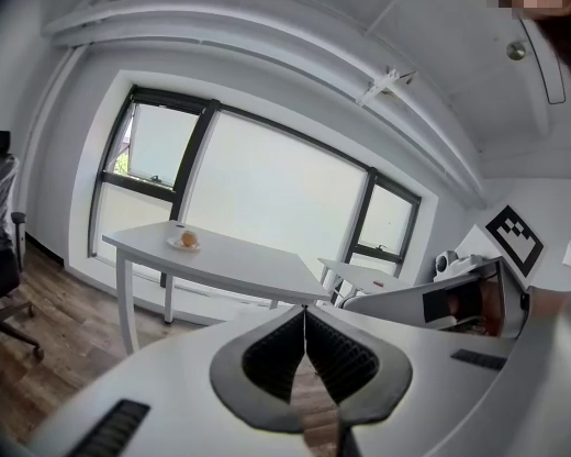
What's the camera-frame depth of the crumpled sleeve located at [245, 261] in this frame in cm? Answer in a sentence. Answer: There isn't a crumpled sleeve in this view.
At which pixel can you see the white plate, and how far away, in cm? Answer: [175, 245], 63 centimeters
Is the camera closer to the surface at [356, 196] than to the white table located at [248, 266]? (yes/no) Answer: No
